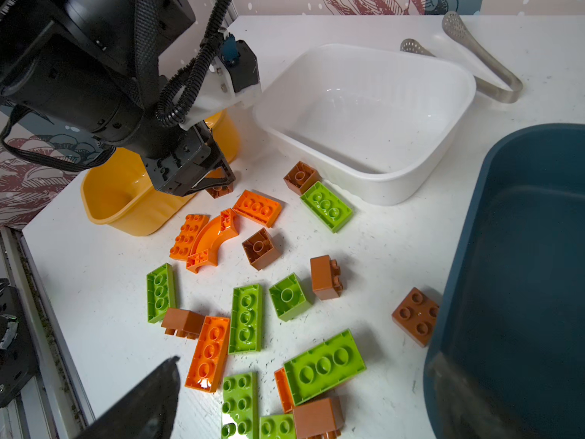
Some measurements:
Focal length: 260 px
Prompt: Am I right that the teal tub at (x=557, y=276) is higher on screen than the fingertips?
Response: Yes

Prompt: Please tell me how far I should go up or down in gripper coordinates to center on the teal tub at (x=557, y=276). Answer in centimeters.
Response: 4.1 centimeters down

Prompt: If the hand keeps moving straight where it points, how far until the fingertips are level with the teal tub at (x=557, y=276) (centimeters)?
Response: 10.2 centimeters

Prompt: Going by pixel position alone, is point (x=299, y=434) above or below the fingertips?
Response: Below

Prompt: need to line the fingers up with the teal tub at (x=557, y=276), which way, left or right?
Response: Right

